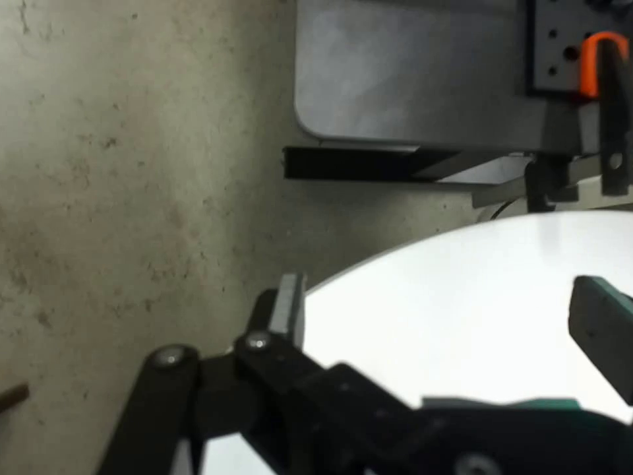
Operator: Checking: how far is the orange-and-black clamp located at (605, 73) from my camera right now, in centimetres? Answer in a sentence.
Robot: I'd estimate 31.2 cm.
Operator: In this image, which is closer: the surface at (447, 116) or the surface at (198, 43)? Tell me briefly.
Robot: Closer: the surface at (447, 116)
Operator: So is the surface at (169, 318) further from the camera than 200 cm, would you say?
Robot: No
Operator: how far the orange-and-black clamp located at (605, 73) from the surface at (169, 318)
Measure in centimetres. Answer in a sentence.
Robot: They're about 97.8 cm apart.
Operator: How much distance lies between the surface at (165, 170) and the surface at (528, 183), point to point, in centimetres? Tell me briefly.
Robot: 87.9 cm
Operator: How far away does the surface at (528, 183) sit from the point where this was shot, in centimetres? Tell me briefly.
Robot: 40.1 cm, roughly.
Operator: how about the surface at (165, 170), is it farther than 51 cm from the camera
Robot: Yes
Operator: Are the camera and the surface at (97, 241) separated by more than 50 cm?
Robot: Yes
